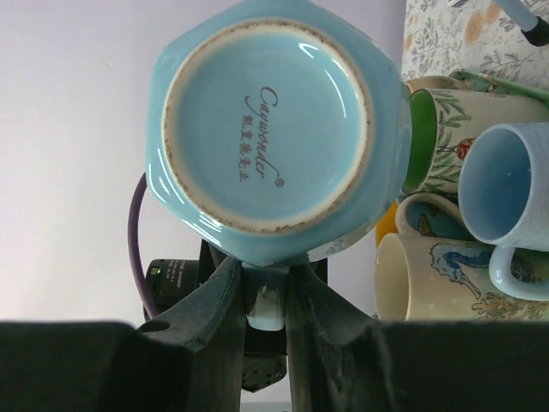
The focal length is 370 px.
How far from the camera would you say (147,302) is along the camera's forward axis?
28.4 centimetres

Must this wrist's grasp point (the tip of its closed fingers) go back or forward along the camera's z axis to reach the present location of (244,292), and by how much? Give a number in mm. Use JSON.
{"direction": "back", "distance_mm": 28}

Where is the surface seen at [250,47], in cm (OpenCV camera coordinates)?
(-0.6, -3.9, 9.2)

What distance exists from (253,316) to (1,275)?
890 millimetres

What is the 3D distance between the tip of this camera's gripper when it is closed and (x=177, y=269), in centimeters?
17.1

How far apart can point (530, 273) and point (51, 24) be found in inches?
34.84

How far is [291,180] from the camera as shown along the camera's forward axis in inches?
3.70

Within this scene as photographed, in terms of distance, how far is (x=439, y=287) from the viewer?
0.30 meters

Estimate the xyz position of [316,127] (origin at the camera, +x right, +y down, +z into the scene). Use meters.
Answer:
(0.011, -0.020, 0.095)

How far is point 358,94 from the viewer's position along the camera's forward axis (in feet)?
0.30

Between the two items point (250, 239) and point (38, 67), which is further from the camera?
point (38, 67)

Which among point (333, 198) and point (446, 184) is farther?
point (446, 184)

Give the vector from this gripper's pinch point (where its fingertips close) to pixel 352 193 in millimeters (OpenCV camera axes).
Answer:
(23, -23, -56)

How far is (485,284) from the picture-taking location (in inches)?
11.89

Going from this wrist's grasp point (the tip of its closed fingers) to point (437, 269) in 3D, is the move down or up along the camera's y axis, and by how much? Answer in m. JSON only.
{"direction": "down", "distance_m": 0.031}

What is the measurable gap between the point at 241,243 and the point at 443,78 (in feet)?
1.40

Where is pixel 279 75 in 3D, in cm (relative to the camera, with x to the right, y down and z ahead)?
(0.1, -3.3, 9.5)

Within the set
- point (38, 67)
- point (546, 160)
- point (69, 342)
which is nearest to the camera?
point (69, 342)

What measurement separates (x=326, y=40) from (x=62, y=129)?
81.0cm

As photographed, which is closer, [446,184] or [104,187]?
[446,184]

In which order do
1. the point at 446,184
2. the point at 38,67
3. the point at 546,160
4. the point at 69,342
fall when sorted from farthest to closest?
the point at 38,67, the point at 446,184, the point at 546,160, the point at 69,342

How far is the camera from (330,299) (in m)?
0.09

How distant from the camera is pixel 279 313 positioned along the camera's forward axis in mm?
127

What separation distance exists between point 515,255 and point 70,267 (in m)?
0.81

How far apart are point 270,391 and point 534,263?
65.3 cm

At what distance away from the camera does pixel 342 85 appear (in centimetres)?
9.3

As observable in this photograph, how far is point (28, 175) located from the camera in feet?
2.51
